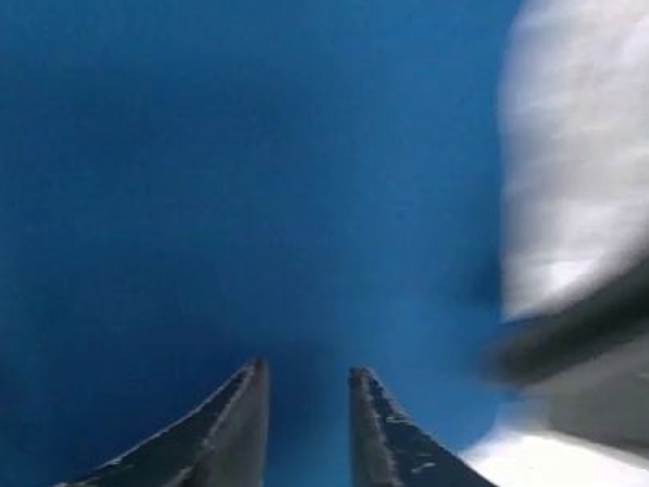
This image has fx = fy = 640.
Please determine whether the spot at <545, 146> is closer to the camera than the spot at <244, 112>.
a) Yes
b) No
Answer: b
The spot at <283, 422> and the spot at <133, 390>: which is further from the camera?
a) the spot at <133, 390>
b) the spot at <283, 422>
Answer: b
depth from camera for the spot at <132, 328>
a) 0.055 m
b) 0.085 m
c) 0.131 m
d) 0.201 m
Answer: d
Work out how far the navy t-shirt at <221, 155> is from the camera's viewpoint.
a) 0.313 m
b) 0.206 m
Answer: b
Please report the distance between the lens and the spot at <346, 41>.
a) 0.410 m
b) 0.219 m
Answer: b
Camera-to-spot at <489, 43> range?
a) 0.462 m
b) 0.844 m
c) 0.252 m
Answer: c
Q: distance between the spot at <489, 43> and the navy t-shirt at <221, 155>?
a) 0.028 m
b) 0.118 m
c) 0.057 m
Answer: b
